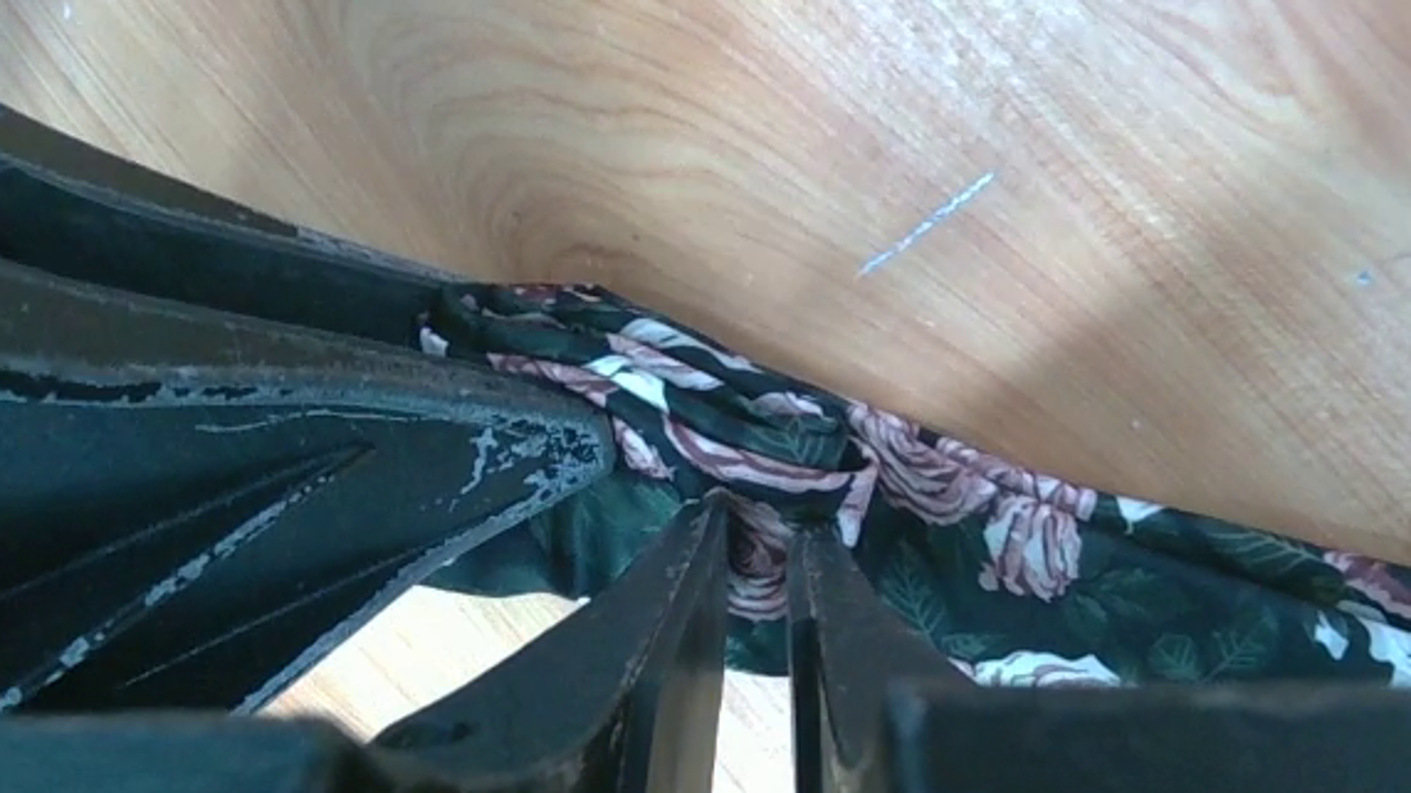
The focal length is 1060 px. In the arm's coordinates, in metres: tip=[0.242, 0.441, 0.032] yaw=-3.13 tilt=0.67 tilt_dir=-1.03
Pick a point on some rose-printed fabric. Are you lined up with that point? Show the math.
Rose-printed fabric: pixel (1073, 584)
Spot straight below the gripper: (758, 528)
Error right in the picture ≈ 0.043 m
Error up in the picture ≈ -0.002 m
Picture right, in the arm's axes = (cos(yaw), sin(yaw)) = (cos(-3.13), sin(-3.13)) = (-1.000, -0.012)
Picture up, in the arm's axes = (-sin(yaw), cos(yaw)) = (0.012, -1.000)
Move = error right × picture right + error up × picture up = 0.043 × (-1.000, -0.012) + (-0.002) × (0.012, -1.000) = (-0.043, 0.001) m
New position = tip + move = (0.242, 0.441) + (-0.043, 0.001) = (0.199, 0.442) m
Distance to move = √((-0.043)² + 0.001²) = 0.043 m
Lined up (within 0.02 m)? 0.043 ≥ 0.02, so no
